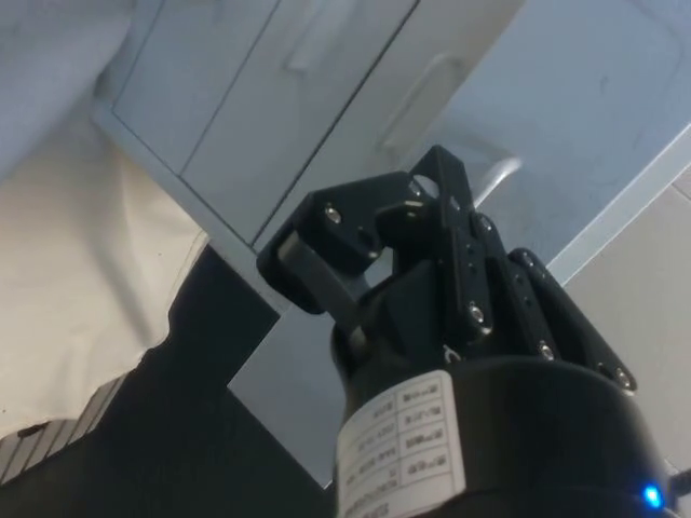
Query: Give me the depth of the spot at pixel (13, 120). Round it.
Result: ~44 centimetres
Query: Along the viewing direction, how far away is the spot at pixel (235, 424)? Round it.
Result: ~120 centimetres
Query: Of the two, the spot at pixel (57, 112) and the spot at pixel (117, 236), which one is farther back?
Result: The spot at pixel (117, 236)
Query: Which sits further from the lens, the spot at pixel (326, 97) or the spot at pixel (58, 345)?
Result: The spot at pixel (58, 345)
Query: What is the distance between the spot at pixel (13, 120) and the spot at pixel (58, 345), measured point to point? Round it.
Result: ~39 centimetres
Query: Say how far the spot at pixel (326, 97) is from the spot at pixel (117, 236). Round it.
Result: ~35 centimetres
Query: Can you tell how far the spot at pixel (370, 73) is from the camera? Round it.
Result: ~40 centimetres
